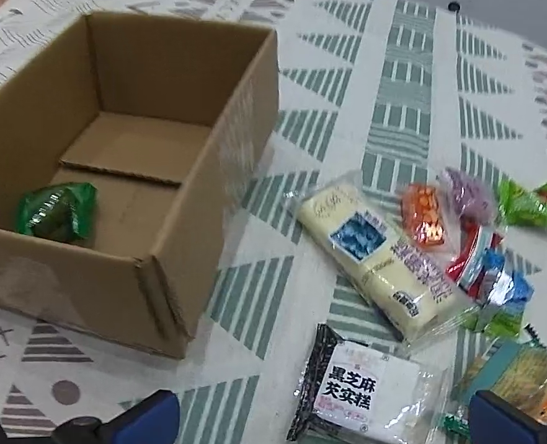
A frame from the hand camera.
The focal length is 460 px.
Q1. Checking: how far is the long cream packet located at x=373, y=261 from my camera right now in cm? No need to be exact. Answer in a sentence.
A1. Along the camera's viewing axis, the long cream packet located at x=373, y=261 is 27 centimeters out.

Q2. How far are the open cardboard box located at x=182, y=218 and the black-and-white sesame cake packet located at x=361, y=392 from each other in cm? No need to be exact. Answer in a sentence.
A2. As the crow flies, the open cardboard box located at x=182, y=218 to the black-and-white sesame cake packet located at x=361, y=392 is 12 centimeters.

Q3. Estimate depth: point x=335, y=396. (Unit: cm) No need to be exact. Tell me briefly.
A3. The camera is separated from point x=335, y=396 by 22 centimeters.

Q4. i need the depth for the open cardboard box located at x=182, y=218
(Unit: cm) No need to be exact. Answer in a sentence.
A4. Looking through the camera, the open cardboard box located at x=182, y=218 is about 18 centimeters away.

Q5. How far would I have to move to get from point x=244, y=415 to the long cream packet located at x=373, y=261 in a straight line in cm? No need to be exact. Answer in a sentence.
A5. Point x=244, y=415 and the long cream packet located at x=373, y=261 sit about 12 centimeters from each other.

